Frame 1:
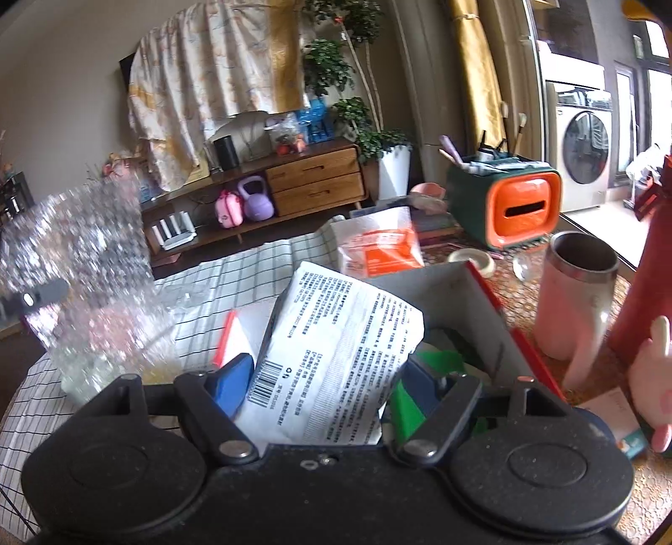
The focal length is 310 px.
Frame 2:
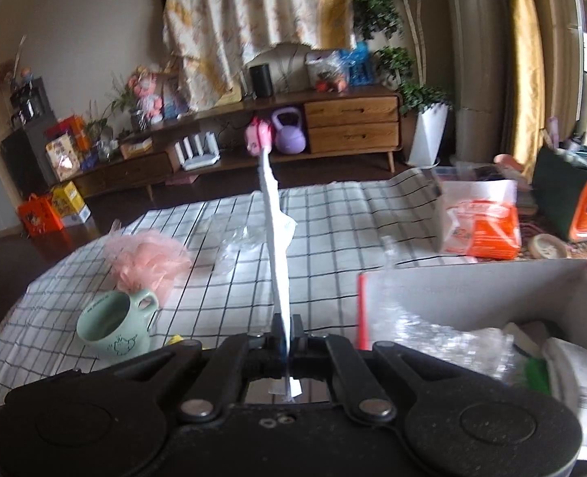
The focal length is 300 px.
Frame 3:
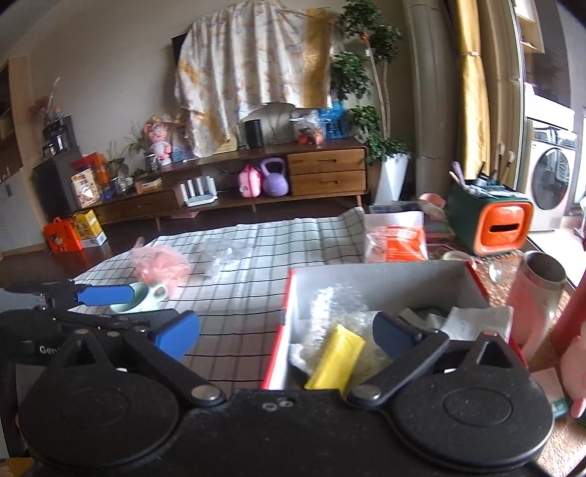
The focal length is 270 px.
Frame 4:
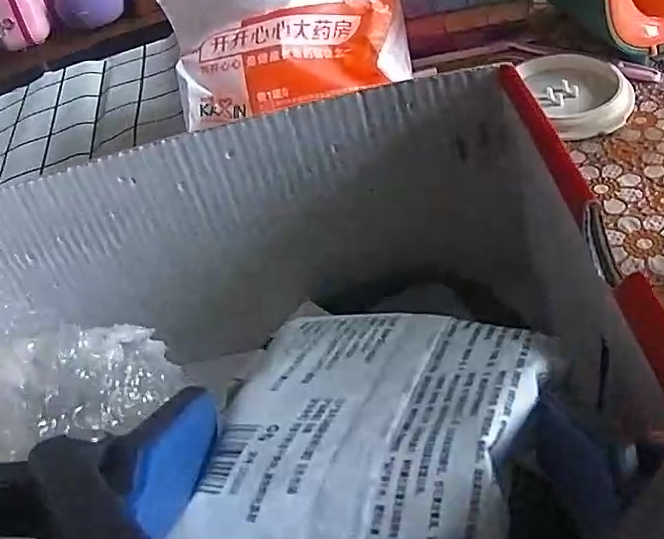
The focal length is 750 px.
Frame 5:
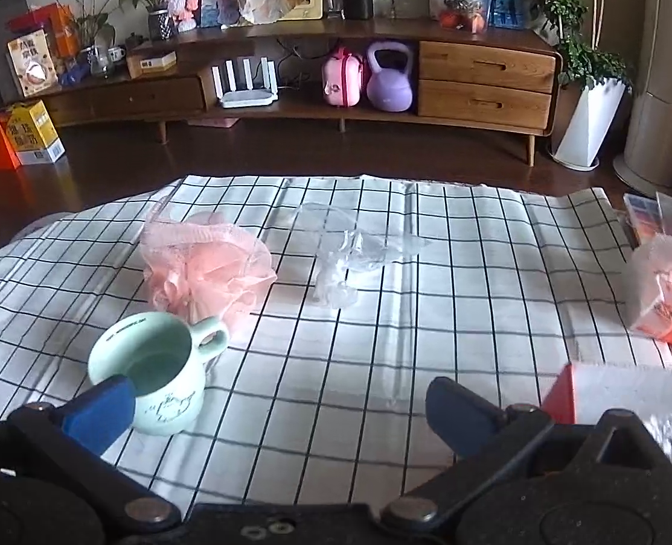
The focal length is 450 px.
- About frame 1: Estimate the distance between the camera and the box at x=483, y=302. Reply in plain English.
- Close to 273 millimetres.
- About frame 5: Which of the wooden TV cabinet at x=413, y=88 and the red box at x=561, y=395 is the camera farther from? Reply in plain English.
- The wooden TV cabinet, it's more distant.
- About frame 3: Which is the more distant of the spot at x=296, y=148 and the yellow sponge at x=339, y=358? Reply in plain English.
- Looks like the spot at x=296, y=148.
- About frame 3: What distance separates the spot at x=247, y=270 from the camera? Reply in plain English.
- About 574 millimetres.
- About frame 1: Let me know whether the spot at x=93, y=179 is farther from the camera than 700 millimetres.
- yes
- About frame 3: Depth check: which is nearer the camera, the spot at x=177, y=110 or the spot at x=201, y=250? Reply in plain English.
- The spot at x=201, y=250 is closer to the camera.
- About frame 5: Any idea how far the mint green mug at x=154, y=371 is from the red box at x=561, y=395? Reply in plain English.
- About 312 millimetres, straight-line.
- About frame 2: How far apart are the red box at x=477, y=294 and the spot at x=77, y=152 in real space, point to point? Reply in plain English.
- My estimate is 2494 millimetres.
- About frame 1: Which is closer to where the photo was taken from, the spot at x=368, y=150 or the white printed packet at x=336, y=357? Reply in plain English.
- Looks like the white printed packet at x=336, y=357.
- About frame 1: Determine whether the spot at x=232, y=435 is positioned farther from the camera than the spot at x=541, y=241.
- no
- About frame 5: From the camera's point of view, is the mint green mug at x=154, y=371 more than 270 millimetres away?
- yes
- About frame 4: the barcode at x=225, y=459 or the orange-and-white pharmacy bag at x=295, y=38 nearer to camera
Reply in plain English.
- It looks like the barcode is nearer.
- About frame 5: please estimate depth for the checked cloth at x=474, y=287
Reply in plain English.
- That's 445 millimetres.
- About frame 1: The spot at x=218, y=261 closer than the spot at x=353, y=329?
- no
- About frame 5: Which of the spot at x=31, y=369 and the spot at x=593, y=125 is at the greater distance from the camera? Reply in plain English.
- The spot at x=593, y=125 is more distant.
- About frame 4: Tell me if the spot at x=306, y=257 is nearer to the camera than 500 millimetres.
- yes
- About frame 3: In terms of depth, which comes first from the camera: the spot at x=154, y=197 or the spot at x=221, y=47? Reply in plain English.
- That's the spot at x=221, y=47.
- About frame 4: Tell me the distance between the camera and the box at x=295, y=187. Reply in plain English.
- Maybe 265 millimetres.
